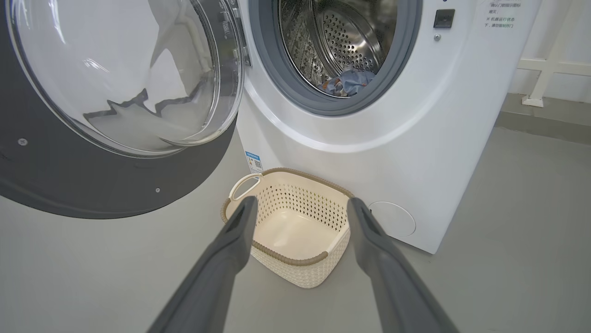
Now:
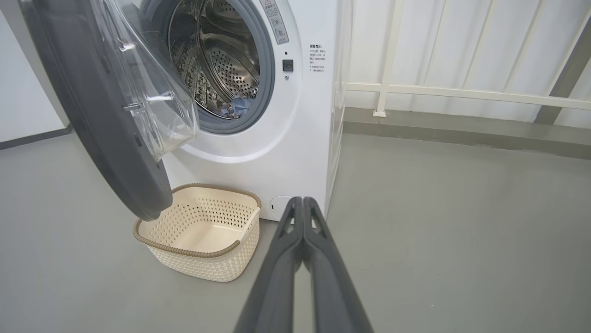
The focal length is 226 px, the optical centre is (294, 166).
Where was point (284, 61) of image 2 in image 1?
[439, 12]
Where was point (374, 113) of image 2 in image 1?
[525, 100]
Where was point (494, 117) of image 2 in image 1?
out of view
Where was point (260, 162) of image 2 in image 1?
[368, 156]
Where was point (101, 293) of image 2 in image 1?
[190, 262]
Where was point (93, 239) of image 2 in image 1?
[191, 204]
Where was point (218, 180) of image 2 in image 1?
[312, 168]
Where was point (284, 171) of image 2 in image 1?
[400, 172]
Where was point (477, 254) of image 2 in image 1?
out of view
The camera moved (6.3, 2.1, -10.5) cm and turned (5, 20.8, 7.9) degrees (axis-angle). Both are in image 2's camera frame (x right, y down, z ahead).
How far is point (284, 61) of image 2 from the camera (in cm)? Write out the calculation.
Match in image 1: (439, 12)
Lens distortion: too large to triangulate
Depth ≈ 43.0 cm
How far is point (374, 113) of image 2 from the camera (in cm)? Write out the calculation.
Match in image 1: (525, 100)
Lens distortion: too large to triangulate
Depth ≈ 114.7 cm
